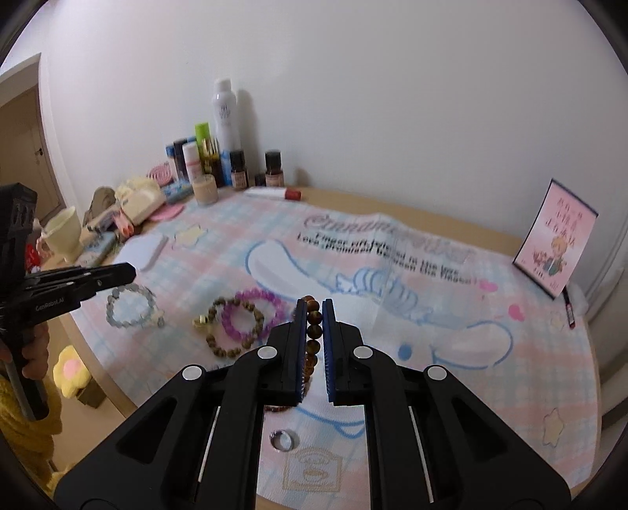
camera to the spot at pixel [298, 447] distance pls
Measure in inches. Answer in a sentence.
The estimated depth of the spot at pixel [298, 447] from the camera is 5.6 inches.
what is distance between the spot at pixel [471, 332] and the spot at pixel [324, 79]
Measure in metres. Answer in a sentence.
The real-world distance between the spot at pixel [471, 332] and the spot at pixel [324, 79] is approximately 0.459 metres.
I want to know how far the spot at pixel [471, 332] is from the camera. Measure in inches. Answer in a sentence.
The spot at pixel [471, 332] appears at a camera distance of 8.7 inches.
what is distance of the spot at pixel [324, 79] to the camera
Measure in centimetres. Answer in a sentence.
The spot at pixel [324, 79] sits 36.3 centimetres from the camera.
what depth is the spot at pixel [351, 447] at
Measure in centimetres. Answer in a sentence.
The depth of the spot at pixel [351, 447] is 14.4 centimetres.
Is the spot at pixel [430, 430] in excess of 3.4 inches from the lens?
No.
